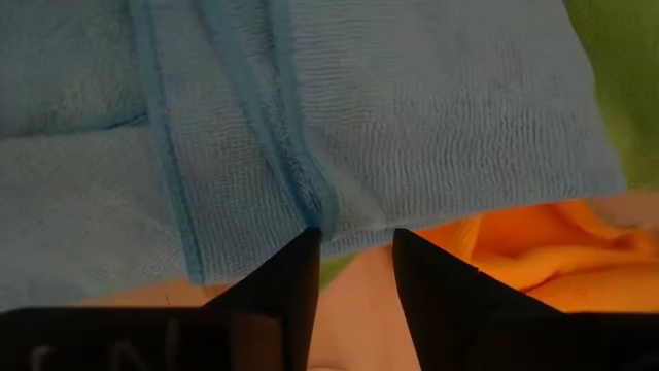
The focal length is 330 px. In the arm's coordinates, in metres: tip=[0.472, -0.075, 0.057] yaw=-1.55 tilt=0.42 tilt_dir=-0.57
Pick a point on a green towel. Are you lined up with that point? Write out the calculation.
Green towel: at (616, 24)
Where the gripper would land: (360, 245)
Offset right in the image ≈ 0.115 m
Offset up in the image ≈ 0.088 m
Image right, in the arm's axes = (cos(yaw), sin(yaw)) = (cos(-1.55), sin(-1.55)) = (0.021, -1.000)
Image up, in the arm's axes = (-sin(yaw), cos(yaw)) = (1.000, 0.021)
Move = offset right * image right + offset up * image up = 0.115 * (0.021, -1.000) + 0.088 * (1.000, 0.021) = (0.090, -0.113) m
Goal = tip + move = (0.472, -0.075) + (0.090, -0.113) = (0.562, -0.188) m
Distance to move = sqrt(0.090^2 + (-0.113)^2) = 0.144 m
Lined up (within 0.02 m)? 0.144 >= 0.02, so no
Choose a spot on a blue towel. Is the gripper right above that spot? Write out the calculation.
Blue towel: at (357, 117)
Where the gripper would land: (360, 245)
Offset right in the image ≈ -0.004 m
Offset up in the image ≈ 0.040 m
Image right, in the arm's axes = (cos(yaw), sin(yaw)) = (cos(-1.55), sin(-1.55)) = (0.021, -1.000)
Image up, in the arm's axes = (-sin(yaw), cos(yaw)) = (1.000, 0.021)
Move = offset right * image right + offset up * image up = -0.004 * (0.021, -1.000) + 0.040 * (1.000, 0.021) = (0.040, 0.005) m
Goal = tip + move = (0.472, -0.075) + (0.040, 0.005) = (0.512, -0.070) m
Distance to move = sqrt(0.040^2 + 0.005^2) = 0.040 m
Lined up (within 0.02 m)? 0.040 >= 0.02, so no
